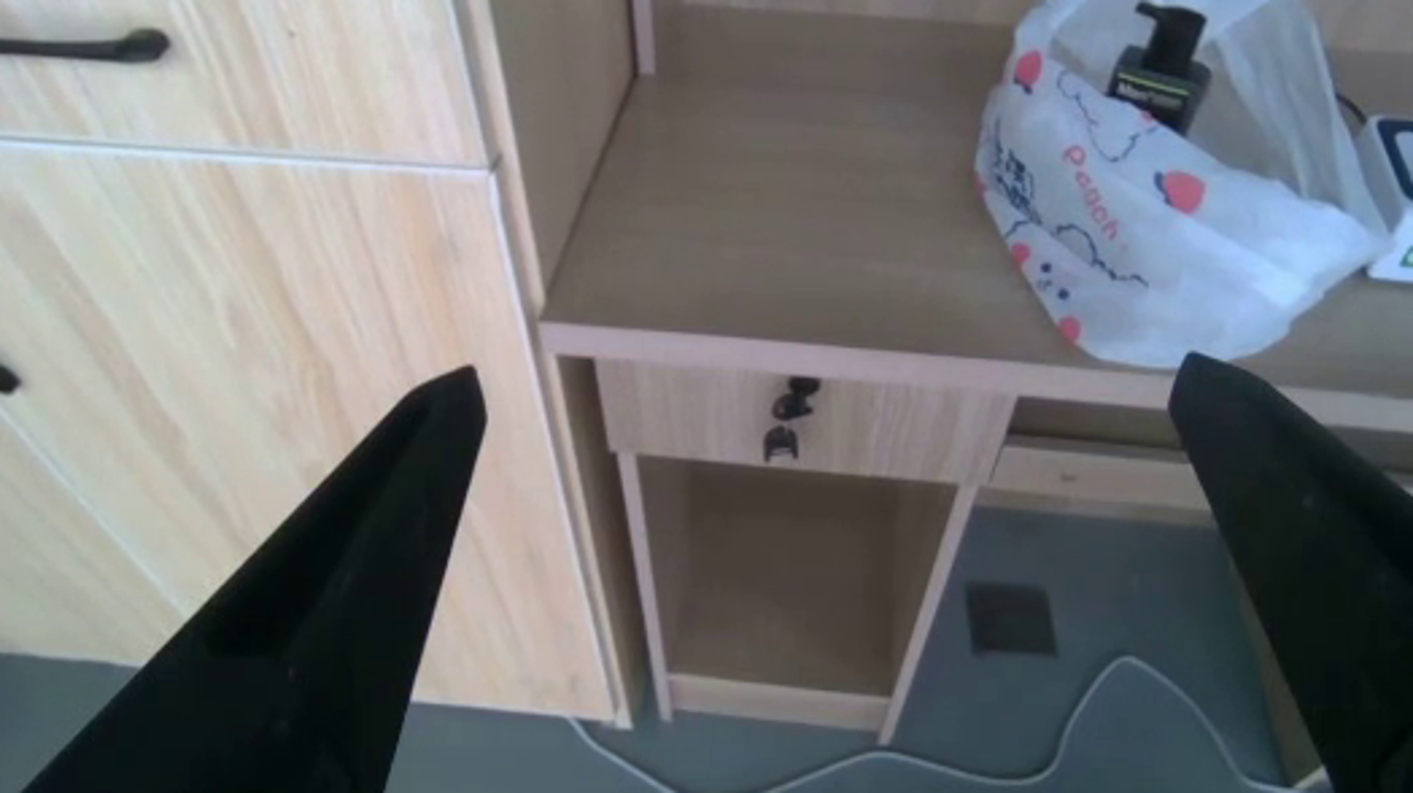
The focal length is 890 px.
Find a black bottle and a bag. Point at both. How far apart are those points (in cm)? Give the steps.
Black bottle: pixel (1158, 79), depth ~ 57.1 cm
Bag: pixel (1182, 236), depth ~ 49.0 cm
Offset across the image ~ 12.3 cm
Depth offset = 57.1 - 49.0 = 8.1 cm
Total distance = sqrt(offset across the image**2 + depth offset**2) = sqrt(12.3**2 + 8.1**2) = 14.7 cm
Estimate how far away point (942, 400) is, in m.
0.572
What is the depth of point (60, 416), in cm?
64.7
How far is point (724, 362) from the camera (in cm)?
54.8
